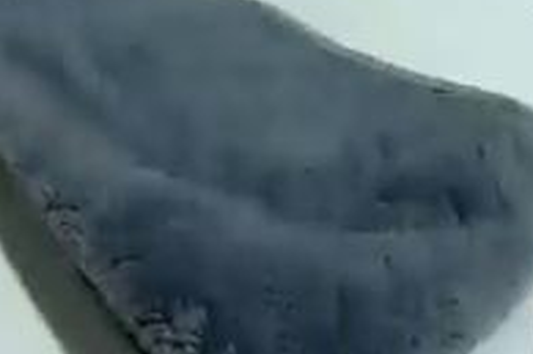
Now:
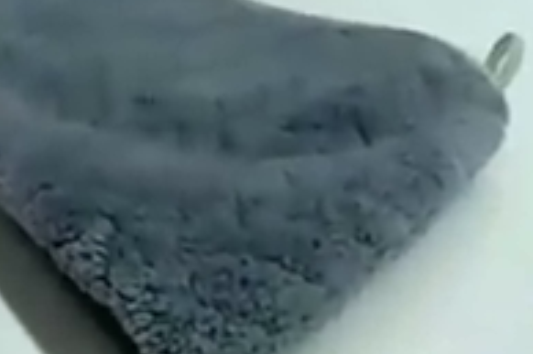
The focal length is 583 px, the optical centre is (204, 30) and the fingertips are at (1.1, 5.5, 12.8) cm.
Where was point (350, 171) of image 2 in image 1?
[449, 260]
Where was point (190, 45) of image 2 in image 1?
[277, 96]
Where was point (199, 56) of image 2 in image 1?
[286, 110]
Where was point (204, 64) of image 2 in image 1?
[292, 120]
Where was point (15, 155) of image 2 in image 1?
[93, 208]
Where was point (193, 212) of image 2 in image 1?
[292, 303]
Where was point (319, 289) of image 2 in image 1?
out of view
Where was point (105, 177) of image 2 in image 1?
[197, 251]
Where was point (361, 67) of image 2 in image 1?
[454, 134]
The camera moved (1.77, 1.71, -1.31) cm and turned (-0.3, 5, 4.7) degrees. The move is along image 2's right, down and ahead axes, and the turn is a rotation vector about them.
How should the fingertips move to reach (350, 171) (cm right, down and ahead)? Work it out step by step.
Same point in image 1: (449, 260)
Lens distortion: too large to triangulate
Depth by eye ≈ 16.0 cm
Right of the camera ≈ 4.2 cm
Down from the camera ≈ 4.0 cm
From the fingertips = (right, down, depth) - fingertips = (4.2, 4.0, 16.0) - (1.1, 5.5, 12.8) = (3.1, -1.5, 3.2) cm
Would closing now pinch that exact spot? no
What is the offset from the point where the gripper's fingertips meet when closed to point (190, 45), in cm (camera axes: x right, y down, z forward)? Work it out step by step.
Same point in image 1: (277, 96)
Lens distortion: small
Without the rotation = (277, 96) rotated by (0.3, -5, -4.7) degrees = (231, 88)
Parallax in y = 88 - 45 = 43 px
Pixels from centre = 88 - 30 = 58 px
Depth = (focal length · move down - pixels from centre · move ahead) / parallax = (583 · 1.71 - 58 · (-1.31)) / 43 = (996.93 - (-75.98)) / 43 = 1072.91 / 43 = 25.0 cm
Right of the camera = (x - centre x) · depth / focal length = (190 - 204) · 25.0 / 583 = -0.6 cm
Down from the camera = (y - centre y) · depth / focal length = (45 - 30) · 25.0 / 583 = 0.6 cm
From the fingertips = (right, down, depth) - fingertips = (-0.6, 0.6, 25.0) - (1.1, 5.5, 12.8) = (-1.7, -4.9, 12.2) cm
Would closing now pinch that exact spot? no
